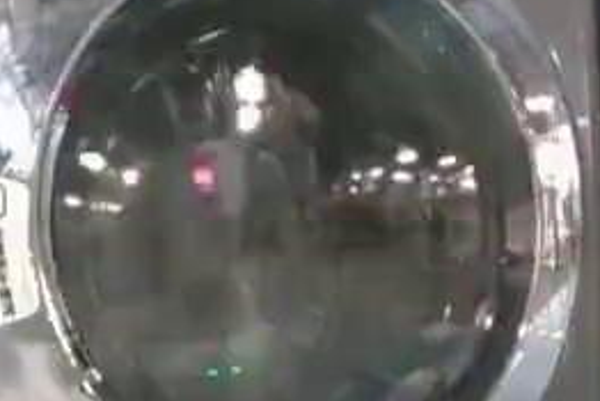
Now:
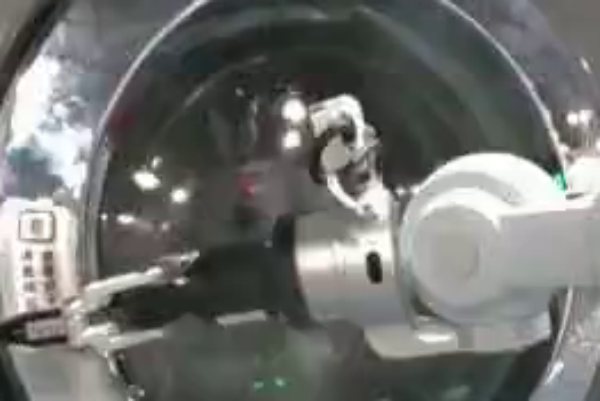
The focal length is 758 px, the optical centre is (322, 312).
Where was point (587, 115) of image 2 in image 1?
[553, 99]
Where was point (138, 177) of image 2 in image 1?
[86, 158]
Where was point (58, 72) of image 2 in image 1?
[7, 38]
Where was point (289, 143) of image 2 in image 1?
[246, 122]
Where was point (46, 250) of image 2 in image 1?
out of view
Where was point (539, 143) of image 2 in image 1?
[504, 126]
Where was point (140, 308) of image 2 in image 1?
moved
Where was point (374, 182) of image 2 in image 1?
moved
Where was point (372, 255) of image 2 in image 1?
moved
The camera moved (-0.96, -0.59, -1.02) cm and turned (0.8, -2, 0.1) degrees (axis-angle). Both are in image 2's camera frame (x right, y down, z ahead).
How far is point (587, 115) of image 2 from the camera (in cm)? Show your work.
Same point in image 1: (553, 99)
Lens distortion: small
With the camera's turn undone = (553, 99) rotated by (-0.8, 2, -0.1) degrees = (581, 108)
Parallax in y = 108 - 115 = -7 px, too small to triangulate
Estimated depth ≈ 68.4 cm
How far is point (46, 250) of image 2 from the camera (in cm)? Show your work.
Same point in image 1: out of view, so can't triangulate
Estimated depth ≈ 53.4 cm
